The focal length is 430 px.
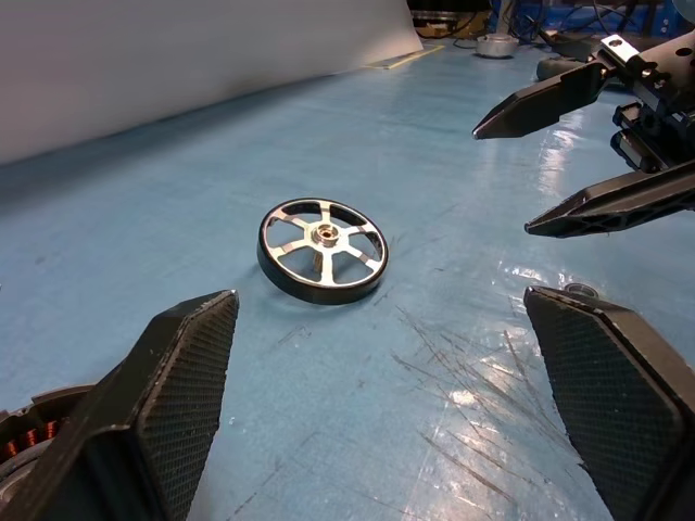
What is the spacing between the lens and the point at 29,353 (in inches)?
7.90

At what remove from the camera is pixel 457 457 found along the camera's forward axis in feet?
0.55

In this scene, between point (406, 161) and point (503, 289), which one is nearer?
point (503, 289)

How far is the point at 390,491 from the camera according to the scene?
15.6 centimetres

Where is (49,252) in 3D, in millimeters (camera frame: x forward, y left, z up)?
(271, 191, 7)

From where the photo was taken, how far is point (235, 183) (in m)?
0.37

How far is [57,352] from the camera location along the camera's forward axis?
20.2 cm

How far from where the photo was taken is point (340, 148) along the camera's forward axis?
45.3 cm

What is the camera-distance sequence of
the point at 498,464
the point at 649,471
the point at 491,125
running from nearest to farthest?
the point at 649,471, the point at 498,464, the point at 491,125

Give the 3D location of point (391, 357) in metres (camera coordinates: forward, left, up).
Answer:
(0.209, -0.022, -0.046)

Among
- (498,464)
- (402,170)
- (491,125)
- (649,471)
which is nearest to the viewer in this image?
(649,471)

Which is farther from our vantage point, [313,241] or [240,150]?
[240,150]

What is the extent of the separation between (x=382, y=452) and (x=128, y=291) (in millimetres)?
169

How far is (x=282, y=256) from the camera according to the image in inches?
10.62

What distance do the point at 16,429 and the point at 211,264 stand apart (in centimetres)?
14.3

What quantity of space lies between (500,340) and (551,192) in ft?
0.71

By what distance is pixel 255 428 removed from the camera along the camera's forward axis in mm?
174

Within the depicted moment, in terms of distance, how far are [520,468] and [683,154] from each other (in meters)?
0.15

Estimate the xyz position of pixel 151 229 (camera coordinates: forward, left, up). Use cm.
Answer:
(30.3, 13.9, 2.4)

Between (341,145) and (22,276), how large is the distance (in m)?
0.31

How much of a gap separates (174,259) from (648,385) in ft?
0.86

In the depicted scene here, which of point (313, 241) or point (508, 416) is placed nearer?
point (508, 416)

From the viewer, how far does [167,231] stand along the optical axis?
0.30 meters
